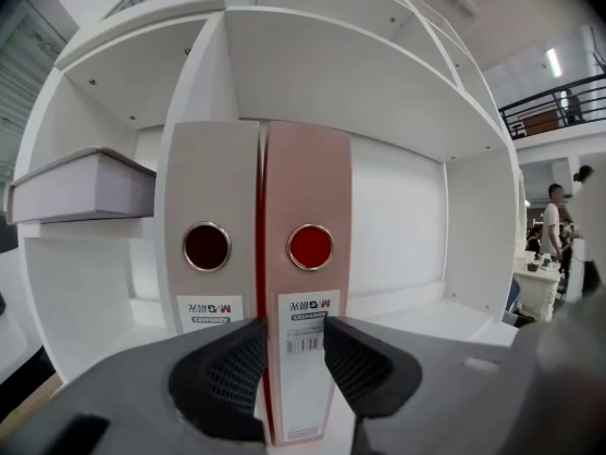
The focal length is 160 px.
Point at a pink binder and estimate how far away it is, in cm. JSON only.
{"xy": [309, 159], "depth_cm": 10.7}
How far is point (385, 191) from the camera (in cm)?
40.8
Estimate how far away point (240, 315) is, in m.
0.096
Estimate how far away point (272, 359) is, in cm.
11.4
